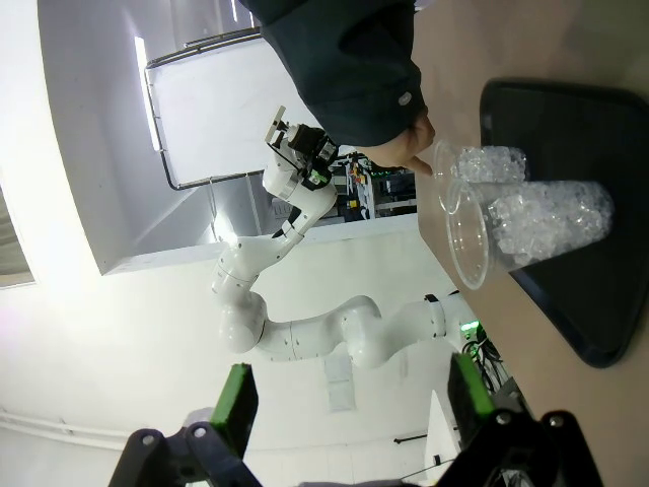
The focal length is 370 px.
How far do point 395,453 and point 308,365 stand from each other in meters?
1.199

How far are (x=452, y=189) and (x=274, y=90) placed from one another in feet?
7.137

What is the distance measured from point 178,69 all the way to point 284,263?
5.018ft

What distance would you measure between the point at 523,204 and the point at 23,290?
3.134m

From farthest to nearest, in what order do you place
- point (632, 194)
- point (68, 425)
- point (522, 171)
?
point (68, 425) > point (522, 171) > point (632, 194)

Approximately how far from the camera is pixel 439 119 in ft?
2.222

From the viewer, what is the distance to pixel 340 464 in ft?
8.606

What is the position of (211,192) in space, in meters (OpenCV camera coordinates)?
(-1.452, -0.803, 4.427)

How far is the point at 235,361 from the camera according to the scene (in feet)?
7.700

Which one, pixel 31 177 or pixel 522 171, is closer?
pixel 522 171

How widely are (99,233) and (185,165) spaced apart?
77.0cm

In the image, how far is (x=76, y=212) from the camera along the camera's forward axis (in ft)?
6.227

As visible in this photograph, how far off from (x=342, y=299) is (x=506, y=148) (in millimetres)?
1709

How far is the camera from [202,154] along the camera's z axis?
233.8 centimetres

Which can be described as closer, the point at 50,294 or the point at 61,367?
the point at 50,294

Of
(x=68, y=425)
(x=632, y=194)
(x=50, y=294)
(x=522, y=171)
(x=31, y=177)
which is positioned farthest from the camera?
(x=68, y=425)

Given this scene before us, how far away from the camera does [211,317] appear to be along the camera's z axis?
2203 millimetres

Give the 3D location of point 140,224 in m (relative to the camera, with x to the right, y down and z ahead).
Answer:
(-1.526, -0.249, 2.716)

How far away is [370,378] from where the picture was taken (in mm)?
2456

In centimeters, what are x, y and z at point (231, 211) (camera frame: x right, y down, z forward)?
(-138.0, -64.3, 521.5)

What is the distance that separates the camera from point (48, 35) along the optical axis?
4.900 feet

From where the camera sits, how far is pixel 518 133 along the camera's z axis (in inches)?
15.53

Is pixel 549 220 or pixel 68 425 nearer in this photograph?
pixel 549 220
